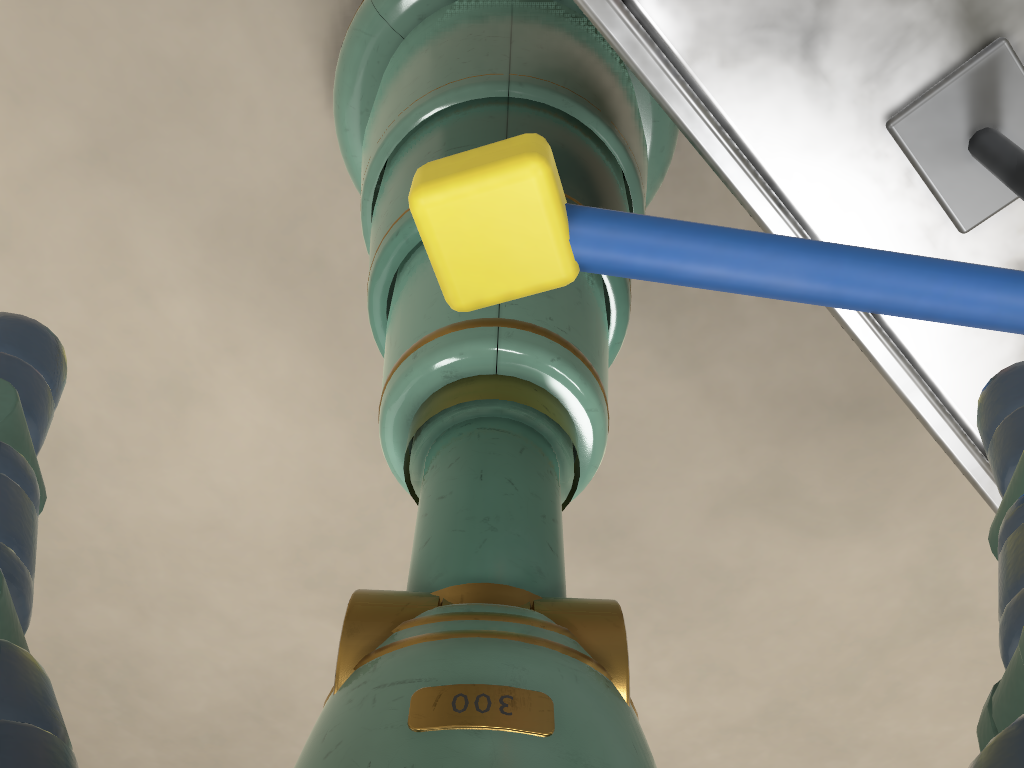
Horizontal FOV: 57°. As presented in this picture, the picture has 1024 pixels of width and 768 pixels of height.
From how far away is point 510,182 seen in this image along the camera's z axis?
0.34 m

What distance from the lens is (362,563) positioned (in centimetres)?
193.3

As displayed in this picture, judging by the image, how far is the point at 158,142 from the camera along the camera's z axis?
1452mm

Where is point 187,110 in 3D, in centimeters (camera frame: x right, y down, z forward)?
(-49.0, -41.3, 142.4)

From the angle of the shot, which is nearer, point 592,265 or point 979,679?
point 592,265

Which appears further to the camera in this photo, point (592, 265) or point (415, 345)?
point (415, 345)

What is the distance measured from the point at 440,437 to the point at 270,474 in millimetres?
1261

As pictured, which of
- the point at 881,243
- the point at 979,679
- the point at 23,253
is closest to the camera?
the point at 881,243

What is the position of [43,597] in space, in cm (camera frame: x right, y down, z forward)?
(-99.2, 45.2, 199.8)

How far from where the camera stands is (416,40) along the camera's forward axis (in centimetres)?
110.7

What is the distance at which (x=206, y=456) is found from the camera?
178.6 centimetres

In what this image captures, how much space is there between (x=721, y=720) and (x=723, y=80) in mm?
1922

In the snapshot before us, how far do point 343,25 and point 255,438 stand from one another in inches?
30.55

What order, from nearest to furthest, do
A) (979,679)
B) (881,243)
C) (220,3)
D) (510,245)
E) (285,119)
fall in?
(510,245), (881,243), (220,3), (285,119), (979,679)

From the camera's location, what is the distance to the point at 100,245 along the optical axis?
154.8 cm

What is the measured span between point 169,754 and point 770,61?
2265 millimetres

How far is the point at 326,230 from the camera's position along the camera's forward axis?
5.016 ft

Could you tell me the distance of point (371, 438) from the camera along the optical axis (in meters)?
1.76

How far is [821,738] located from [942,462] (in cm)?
82.9

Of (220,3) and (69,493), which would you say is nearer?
(220,3)

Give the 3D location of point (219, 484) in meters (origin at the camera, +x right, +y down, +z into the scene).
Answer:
(-0.565, 0.194, 1.823)

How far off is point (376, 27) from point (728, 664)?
1543 mm

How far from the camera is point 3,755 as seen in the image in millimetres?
49
